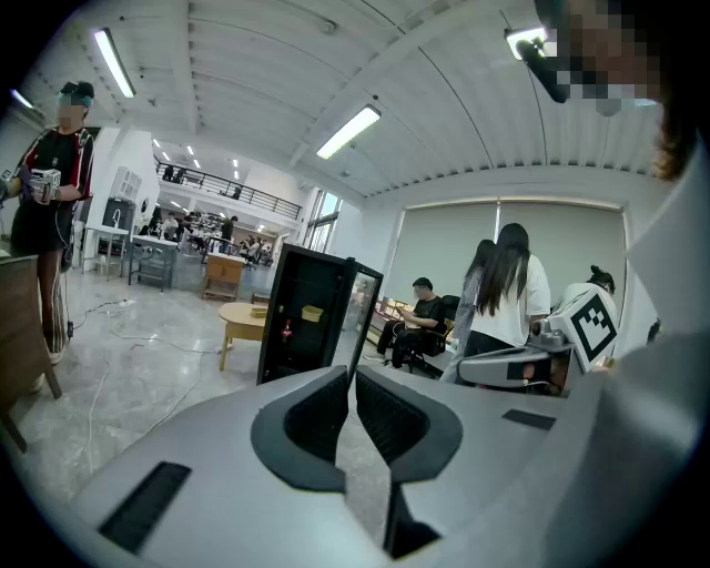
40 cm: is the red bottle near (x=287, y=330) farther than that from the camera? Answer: Yes.
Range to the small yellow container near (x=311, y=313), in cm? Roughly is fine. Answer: Roughly 89 cm.
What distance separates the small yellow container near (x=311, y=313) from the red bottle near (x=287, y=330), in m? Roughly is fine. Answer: Roughly 0.20 m.
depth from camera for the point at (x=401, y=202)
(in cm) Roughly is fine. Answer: Roughly 286 cm.
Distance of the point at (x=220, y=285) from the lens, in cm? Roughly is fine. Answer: Roughly 239 cm.
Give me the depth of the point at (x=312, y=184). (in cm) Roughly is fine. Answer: Roughly 306 cm.
